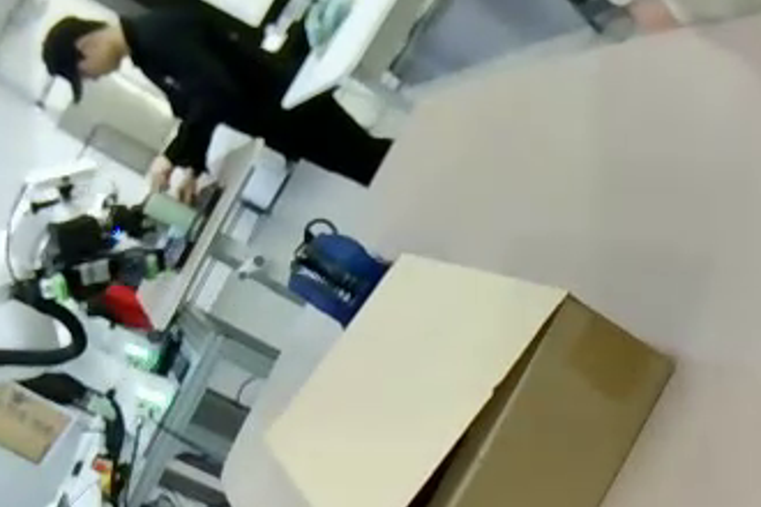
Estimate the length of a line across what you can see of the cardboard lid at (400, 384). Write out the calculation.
Real size: about 18.1 cm
Edges: (310, 504), (486, 273)
Apparent size = sqrt((486 - 310)^2 + (504 - 273)^2) = 290 px
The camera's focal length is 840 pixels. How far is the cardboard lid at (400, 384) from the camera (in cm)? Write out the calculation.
Distance = focal length * real size / apparent size = 840 * 18.1 / 290 = 52.4 cm
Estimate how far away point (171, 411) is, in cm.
235.3
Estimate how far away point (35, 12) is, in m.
5.382
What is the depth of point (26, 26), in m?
5.383
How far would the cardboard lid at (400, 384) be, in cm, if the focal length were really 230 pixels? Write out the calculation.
Distance = focal length * real size / apparent size = 230 * 18.1 / 290 = 14.4 cm
